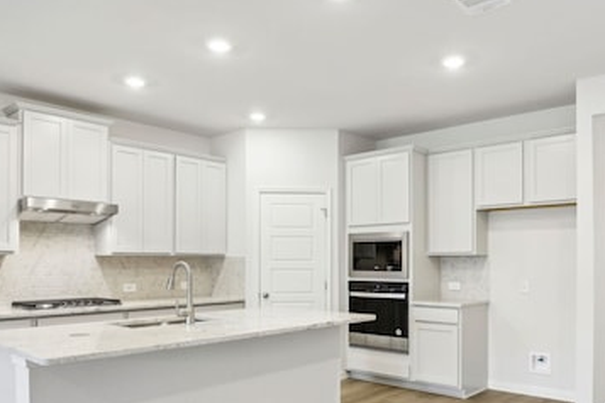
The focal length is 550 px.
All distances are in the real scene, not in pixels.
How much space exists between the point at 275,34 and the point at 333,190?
2.50 metres

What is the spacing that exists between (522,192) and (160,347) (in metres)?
3.60

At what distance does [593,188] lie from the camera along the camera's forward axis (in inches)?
163

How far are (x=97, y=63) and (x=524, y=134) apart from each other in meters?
3.60

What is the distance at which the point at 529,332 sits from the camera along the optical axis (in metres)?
4.98

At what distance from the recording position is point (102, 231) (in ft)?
16.7

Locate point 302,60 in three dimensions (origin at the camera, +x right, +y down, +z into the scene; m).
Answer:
(0.01, -0.96, 3.92)

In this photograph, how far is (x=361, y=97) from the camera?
477 centimetres

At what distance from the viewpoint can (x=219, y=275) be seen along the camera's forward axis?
598 centimetres

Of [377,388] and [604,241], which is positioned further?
[377,388]

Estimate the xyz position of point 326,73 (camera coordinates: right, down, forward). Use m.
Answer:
(0.18, -0.93, 4.18)

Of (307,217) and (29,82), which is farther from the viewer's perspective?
(307,217)

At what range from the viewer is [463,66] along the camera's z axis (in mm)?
4014

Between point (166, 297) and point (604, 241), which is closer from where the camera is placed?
point (604, 241)

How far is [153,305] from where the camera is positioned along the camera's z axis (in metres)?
4.86

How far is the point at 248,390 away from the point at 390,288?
8.15 feet

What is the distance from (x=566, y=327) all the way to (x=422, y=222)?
164cm

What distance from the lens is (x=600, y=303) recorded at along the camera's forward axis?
4208mm

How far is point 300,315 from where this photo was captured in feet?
12.2

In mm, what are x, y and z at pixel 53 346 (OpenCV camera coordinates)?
(-1111, 653, 2436)

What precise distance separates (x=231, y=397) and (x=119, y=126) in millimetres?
3288
